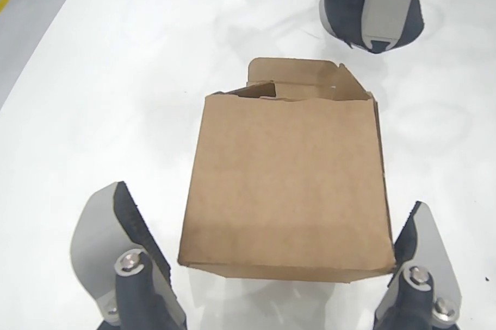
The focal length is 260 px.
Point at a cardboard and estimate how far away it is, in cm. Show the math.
Location: (286, 198)
Endpoints: (193, 165), (383, 173)
Apparent span = √((383 − 193)² + (173 − 165)²) = 190 px
Actual span ≈ 7.8 cm
Depth = focal length × actual span / apparent span = 260 × 7.8 / 190 = 10.7 cm
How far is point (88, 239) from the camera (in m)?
0.08
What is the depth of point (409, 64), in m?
0.23
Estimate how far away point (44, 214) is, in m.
0.19
